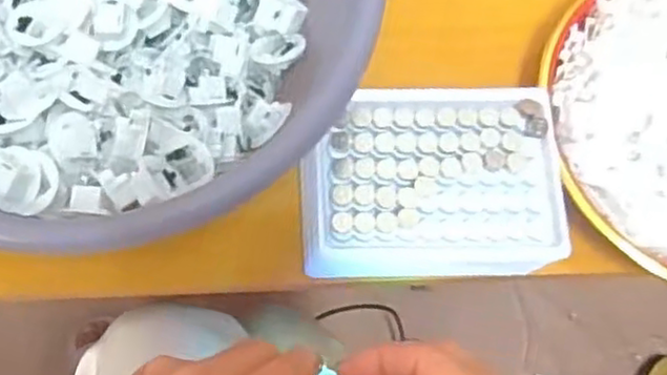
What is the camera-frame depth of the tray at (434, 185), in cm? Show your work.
Edges: (300, 183), (562, 185)
Physical span parallel to the image plane ≈ 14.5 cm
Apparent span = √((562 − 300)² + (185 − 183)²) = 262 px
Focal length ≈ 710 px
Distance from the camera = focal length × physical span ÷ apparent span = 710 × 14.5 ÷ 262 = 39.3 cm
